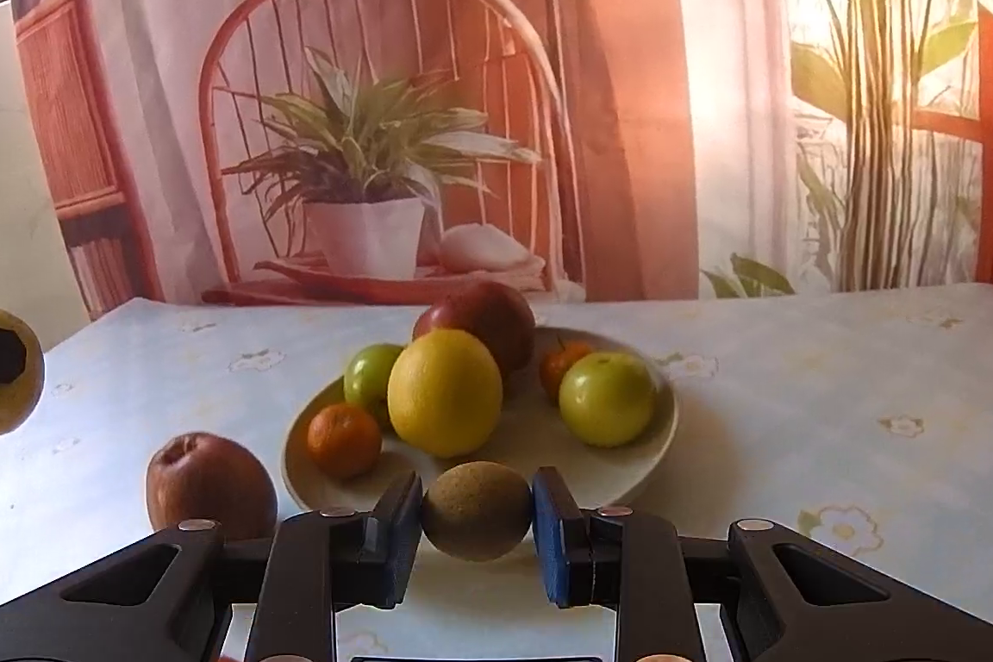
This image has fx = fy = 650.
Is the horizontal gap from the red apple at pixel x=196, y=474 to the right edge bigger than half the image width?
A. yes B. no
A

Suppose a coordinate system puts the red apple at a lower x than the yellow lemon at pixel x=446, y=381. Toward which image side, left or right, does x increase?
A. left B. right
B

